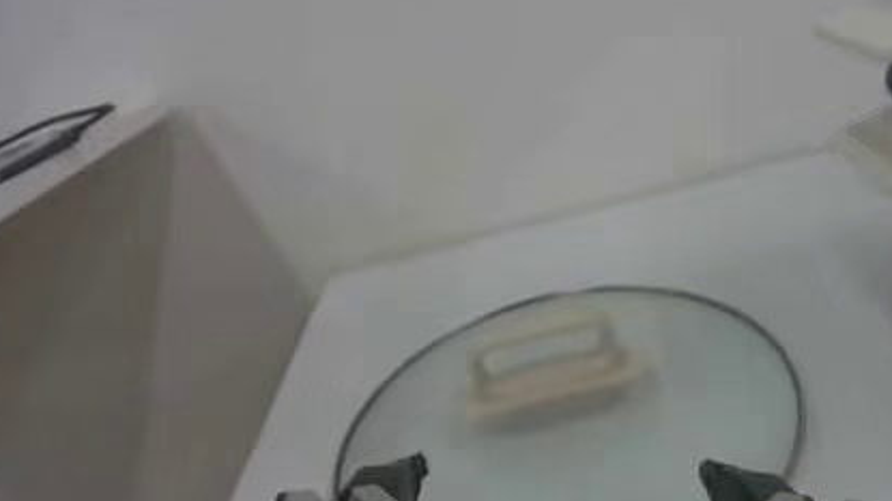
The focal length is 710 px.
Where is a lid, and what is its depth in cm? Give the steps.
Location: (566, 405)
Edge pixels: (362, 412), (802, 412)
Apparent span = 802 - 362 = 440 px
Actual span: about 27.9 cm
Depth = focal length * actual span / apparent span = 710 * 27.9 / 440 = 45.0 cm
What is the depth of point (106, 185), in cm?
64.3
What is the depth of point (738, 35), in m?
0.607
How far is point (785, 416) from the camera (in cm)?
38.1
